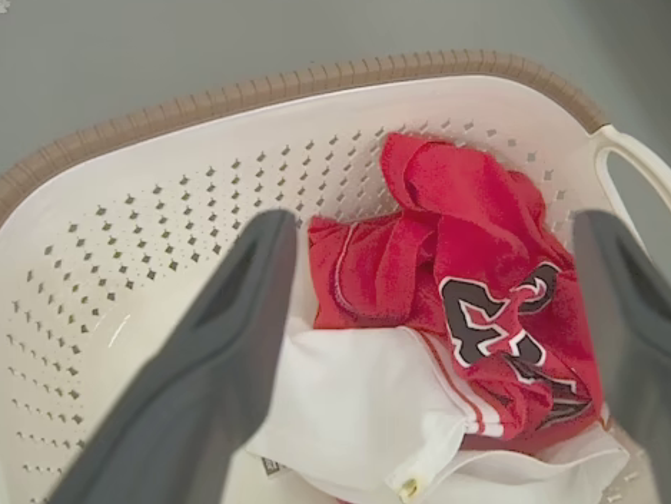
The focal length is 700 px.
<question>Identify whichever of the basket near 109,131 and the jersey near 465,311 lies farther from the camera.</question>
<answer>jersey</answer>
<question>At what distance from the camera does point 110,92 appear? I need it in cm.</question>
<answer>45.4</answer>
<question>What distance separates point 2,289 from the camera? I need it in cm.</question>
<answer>28.6</answer>
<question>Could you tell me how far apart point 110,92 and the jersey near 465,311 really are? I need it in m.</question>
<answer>0.264</answer>
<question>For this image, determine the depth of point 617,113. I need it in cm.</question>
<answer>50.6</answer>
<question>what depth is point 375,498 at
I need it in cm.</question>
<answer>33.5</answer>
